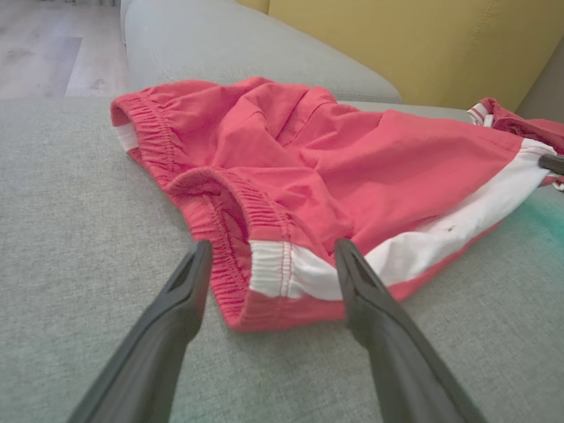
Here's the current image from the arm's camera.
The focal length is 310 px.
which one is more distant pixel column 49, row 226 or pixel column 185, row 25 -> pixel column 185, row 25
which one is more distant pixel column 165, row 154 or pixel column 8, row 77 -> pixel column 8, row 77
which one is more distant pixel column 155, row 335 or pixel column 188, row 87 -> pixel column 188, row 87
What's the range from the camera to pixel column 348, row 197? Round it. Don't use digits. -> twenty centimetres
